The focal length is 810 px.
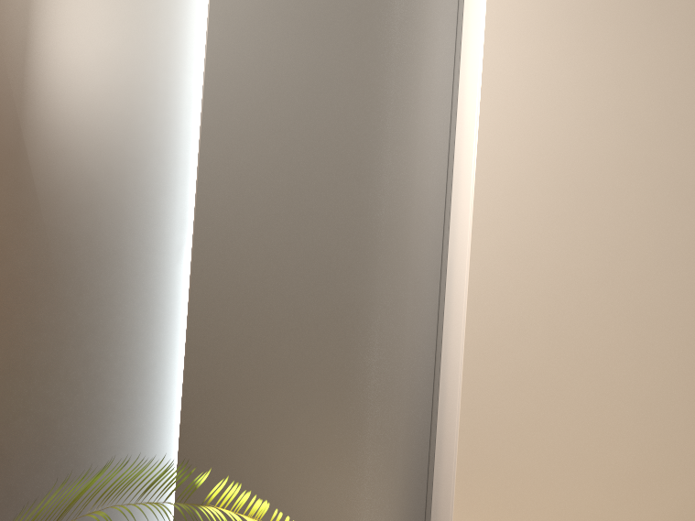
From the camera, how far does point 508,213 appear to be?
2356 millimetres

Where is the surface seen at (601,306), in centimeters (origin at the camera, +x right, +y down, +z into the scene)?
(73, 13, 241)

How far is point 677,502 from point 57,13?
233 cm

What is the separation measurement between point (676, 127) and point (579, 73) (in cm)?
33

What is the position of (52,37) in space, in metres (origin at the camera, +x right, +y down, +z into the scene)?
(-0.88, -0.67, 2.35)

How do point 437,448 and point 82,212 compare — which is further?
point 437,448

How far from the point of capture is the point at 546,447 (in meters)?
2.40

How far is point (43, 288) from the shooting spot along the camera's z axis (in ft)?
7.80

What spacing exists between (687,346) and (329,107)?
4.14 feet

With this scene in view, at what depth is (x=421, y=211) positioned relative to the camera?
8.29 ft

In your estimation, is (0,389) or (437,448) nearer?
(0,389)

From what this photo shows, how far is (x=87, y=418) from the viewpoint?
7.92 feet

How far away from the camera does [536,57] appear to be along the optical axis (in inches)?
92.5

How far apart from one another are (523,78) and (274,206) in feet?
2.65

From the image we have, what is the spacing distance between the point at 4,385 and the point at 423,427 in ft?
4.19

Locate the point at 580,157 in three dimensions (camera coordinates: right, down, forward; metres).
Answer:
(0.67, -0.30, 2.38)

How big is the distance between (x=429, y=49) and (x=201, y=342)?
1.13 m

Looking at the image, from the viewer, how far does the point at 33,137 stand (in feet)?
7.73

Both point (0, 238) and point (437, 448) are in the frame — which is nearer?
point (0, 238)

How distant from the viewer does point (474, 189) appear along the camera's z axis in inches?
92.1

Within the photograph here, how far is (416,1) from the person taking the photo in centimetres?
249
